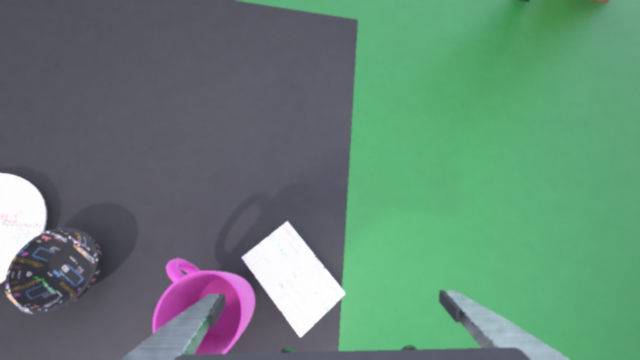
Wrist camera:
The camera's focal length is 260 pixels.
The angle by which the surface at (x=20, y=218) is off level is 0°.
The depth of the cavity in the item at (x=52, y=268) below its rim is 25 millimeters.
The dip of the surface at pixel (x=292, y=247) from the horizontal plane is 0°.
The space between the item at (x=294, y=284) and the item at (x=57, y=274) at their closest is 162 millimeters.
